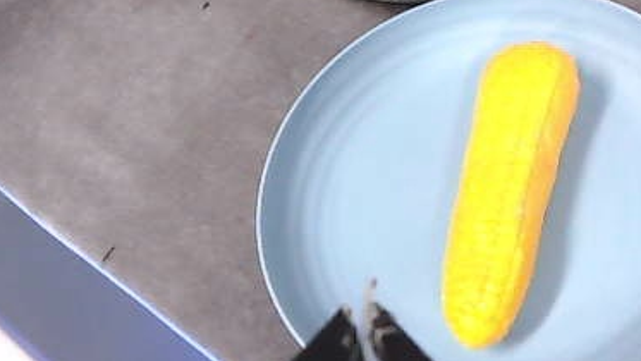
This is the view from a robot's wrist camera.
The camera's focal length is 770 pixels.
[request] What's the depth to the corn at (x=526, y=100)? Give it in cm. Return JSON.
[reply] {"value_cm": 31}
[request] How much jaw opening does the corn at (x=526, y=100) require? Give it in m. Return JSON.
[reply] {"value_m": 0.03}
